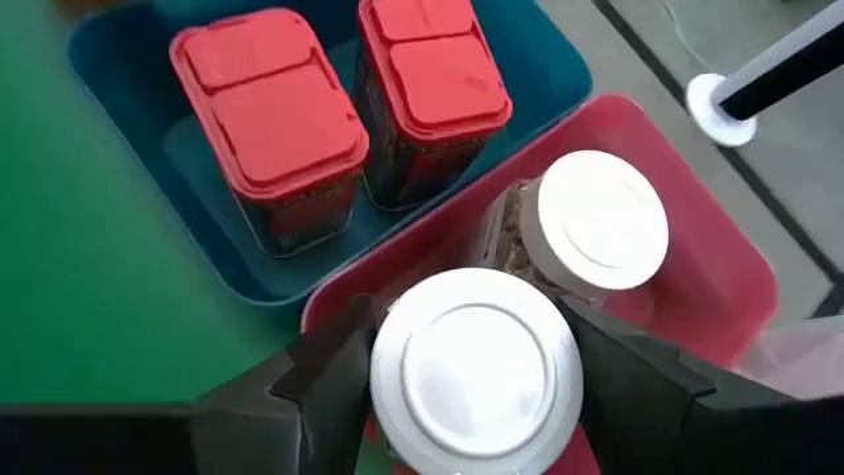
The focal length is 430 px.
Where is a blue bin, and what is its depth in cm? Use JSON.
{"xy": [121, 38], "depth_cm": 16.2}
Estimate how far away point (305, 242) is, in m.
0.19
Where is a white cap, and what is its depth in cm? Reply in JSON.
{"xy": [476, 378], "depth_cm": 8.0}
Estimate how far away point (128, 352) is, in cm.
18.3
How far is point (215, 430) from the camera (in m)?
0.04
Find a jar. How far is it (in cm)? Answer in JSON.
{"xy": [288, 139], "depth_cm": 13.6}
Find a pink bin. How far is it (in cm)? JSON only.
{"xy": [704, 305], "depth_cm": 20.5}
